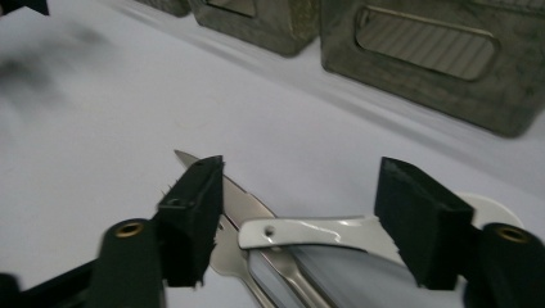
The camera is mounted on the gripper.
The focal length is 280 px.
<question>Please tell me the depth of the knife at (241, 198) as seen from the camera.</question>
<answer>177 millimetres</answer>
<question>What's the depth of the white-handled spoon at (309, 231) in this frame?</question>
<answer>142 millimetres</answer>
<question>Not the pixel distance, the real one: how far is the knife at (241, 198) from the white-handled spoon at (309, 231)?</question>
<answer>53 millimetres</answer>
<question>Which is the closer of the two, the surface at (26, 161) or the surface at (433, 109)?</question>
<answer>The surface at (433, 109)</answer>
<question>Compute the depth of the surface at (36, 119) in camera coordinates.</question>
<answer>270 millimetres</answer>
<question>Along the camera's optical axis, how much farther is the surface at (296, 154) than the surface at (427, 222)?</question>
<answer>121 millimetres</answer>
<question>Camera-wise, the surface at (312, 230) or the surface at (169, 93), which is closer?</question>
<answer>The surface at (312, 230)</answer>
